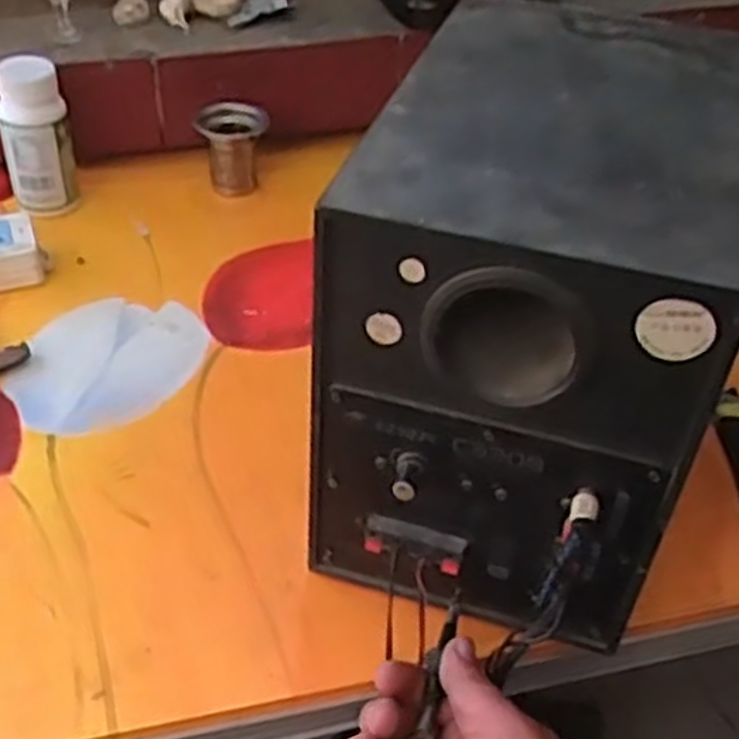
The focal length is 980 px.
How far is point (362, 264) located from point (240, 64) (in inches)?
17.98

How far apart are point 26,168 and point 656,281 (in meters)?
0.545

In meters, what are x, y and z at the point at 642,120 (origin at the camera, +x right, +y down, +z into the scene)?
(0.118, -0.107, 0.444)

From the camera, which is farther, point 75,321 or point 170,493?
point 75,321

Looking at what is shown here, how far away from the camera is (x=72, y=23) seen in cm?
80.7

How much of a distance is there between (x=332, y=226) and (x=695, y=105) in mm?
189

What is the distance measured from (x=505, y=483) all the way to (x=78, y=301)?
1.244ft

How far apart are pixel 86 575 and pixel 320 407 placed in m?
0.173

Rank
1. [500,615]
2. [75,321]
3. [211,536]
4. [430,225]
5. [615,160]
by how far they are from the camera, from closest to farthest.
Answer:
[430,225] → [615,160] → [500,615] → [211,536] → [75,321]

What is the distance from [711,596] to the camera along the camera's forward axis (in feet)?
1.690

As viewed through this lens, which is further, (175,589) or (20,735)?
(175,589)

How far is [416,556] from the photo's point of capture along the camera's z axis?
47.1cm

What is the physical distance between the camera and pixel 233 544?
1.732 ft

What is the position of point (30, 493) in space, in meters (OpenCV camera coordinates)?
(-0.195, 0.072, 0.552)

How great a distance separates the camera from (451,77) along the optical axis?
0.468 meters

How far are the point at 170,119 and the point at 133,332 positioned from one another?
226 mm

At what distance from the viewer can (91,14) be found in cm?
81.7

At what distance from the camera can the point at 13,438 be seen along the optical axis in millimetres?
586

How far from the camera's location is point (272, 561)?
0.513 meters

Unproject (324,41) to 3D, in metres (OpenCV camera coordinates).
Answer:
(-0.036, -0.253, 0.796)

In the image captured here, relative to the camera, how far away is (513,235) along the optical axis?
14.46 inches

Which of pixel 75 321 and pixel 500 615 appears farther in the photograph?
pixel 75 321

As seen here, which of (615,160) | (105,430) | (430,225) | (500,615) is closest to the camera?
(430,225)
